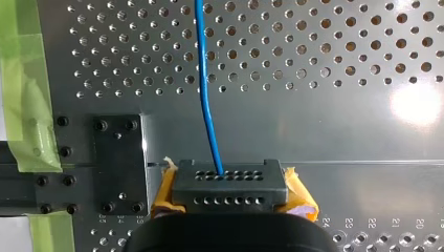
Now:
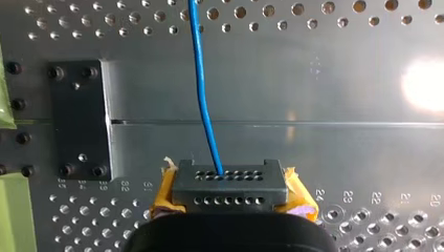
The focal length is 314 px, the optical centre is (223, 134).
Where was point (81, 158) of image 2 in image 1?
[121, 196]
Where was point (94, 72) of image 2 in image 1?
[135, 125]
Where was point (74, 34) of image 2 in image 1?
[117, 93]
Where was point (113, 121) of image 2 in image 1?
[149, 164]
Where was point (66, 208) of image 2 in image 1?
[105, 240]
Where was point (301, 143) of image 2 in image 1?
[308, 179]
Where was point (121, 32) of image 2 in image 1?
[158, 91]
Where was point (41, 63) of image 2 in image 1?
[87, 117]
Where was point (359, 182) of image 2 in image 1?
[357, 210]
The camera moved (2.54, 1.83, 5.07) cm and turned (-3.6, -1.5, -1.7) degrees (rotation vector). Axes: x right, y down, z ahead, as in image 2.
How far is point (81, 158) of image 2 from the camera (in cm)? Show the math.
Match in image 1: (121, 196)
Lens distortion: small
Without the rotation = (121, 196) rotated by (3.6, 1.5, 1.7) degrees = (130, 172)
Parallax in x = 130 − 81 = 49 px
Pixels from centre = 130 − 223 = -93 px
Depth = (focal length × move right − pixels from centre × move ahead) ÷ parallax = (314 × 2.54 − (-93) × 5.07) ÷ 49 = (797.56 − (-471.51)) ÷ 49 = 1269.07 ÷ 49 = 25.9 cm
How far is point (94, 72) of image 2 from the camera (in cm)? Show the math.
Match in image 1: (135, 125)
Lens distortion: small
Without the rotation = (135, 125) rotated by (3.6, 1.5, 1.7) degrees = (144, 103)
Parallax in x = 144 − 94 = 50 px
Pixels from centre = 144 − 223 = -79 px
Depth = (focal length × move right − pixels from centre × move ahead) ÷ parallax = (314 × 2.54 − (-79) × 5.07) ÷ 50 = (797.56 − (-400.53)) ÷ 50 = 1198.09 ÷ 50 = 24.0 cm
